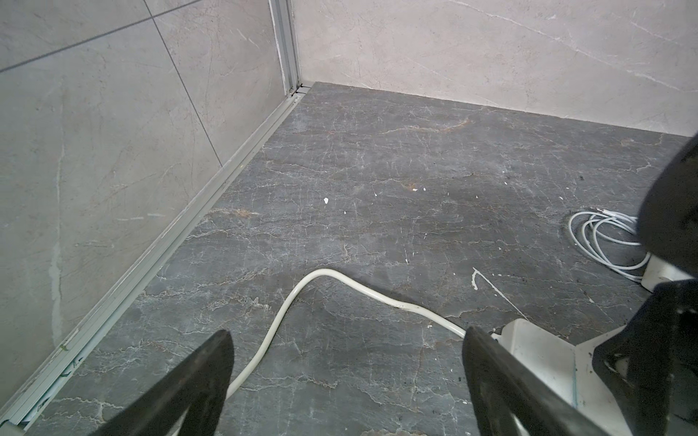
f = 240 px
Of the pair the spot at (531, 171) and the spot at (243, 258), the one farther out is the spot at (531, 171).
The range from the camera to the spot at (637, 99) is 45.0 centimetres.
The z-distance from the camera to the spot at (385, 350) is 22.9 centimetres.
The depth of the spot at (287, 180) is 37.1 centimetres.
